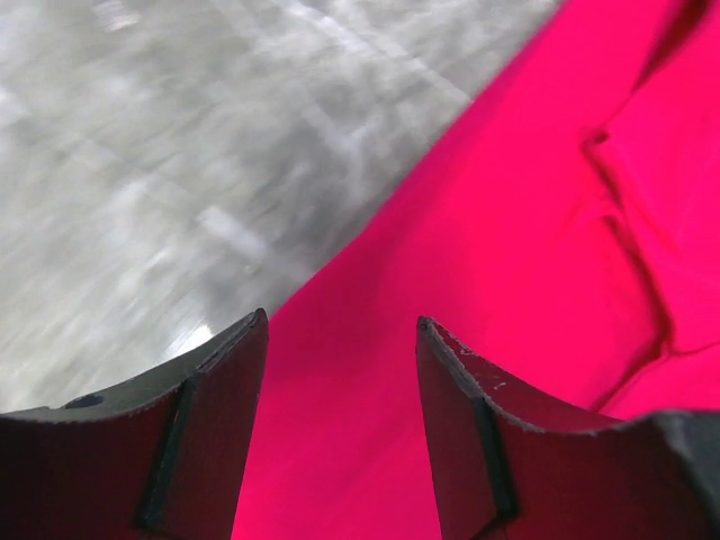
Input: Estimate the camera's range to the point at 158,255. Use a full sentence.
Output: The point at 158,255 sits 18.3 cm from the camera.
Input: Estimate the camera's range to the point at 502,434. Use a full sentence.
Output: The point at 502,434 sits 6.3 cm from the camera.
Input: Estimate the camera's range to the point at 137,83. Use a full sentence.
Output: The point at 137,83 sits 17.8 cm from the camera.
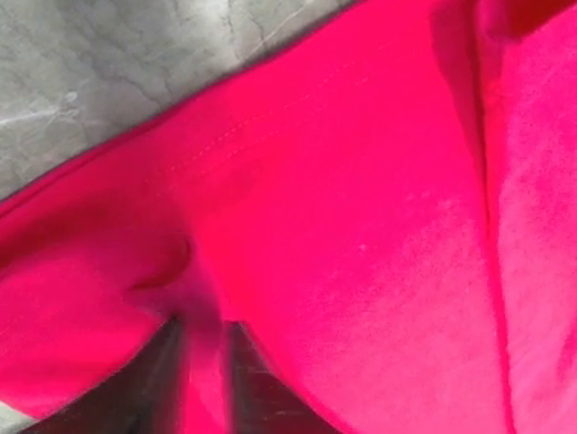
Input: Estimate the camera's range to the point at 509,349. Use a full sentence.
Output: The point at 509,349 sits 30.1 cm from the camera.
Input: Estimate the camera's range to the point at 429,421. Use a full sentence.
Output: The point at 429,421 sits 32.8 cm from the camera.
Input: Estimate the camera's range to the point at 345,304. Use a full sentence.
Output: The point at 345,304 sits 23.3 cm from the camera.
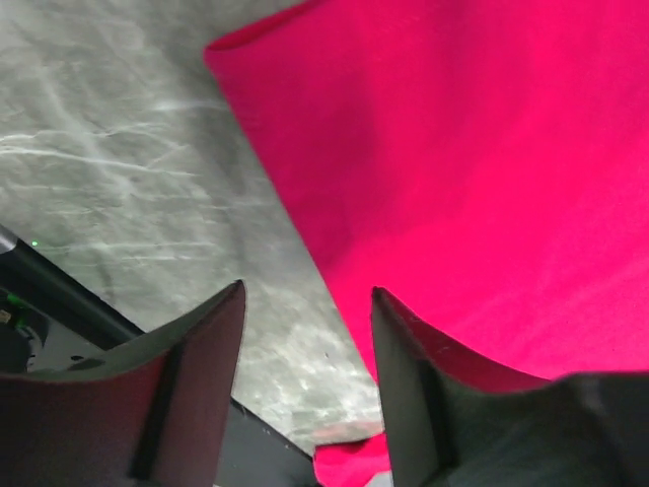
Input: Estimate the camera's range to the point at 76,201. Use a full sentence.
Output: The point at 76,201 sits 14.5 cm from the camera.
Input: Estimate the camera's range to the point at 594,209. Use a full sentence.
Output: The point at 594,209 sits 18.8 cm from the camera.
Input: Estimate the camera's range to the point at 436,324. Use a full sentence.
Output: The point at 436,324 sits 25.2 cm from the camera.
